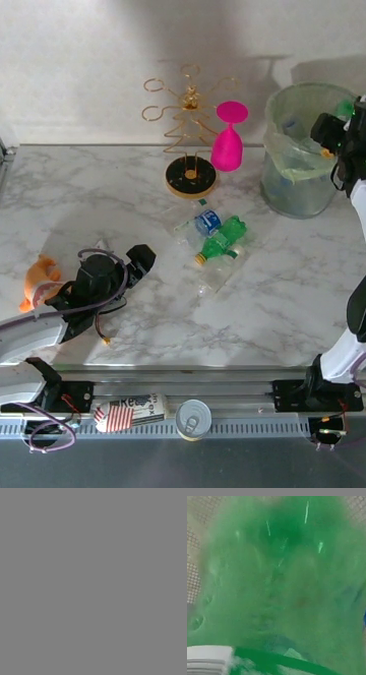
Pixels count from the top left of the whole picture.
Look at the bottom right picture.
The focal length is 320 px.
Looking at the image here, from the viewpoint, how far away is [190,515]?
24.6 cm

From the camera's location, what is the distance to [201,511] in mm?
245

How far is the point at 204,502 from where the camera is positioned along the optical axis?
9.49 inches

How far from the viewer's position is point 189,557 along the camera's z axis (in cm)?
26.8
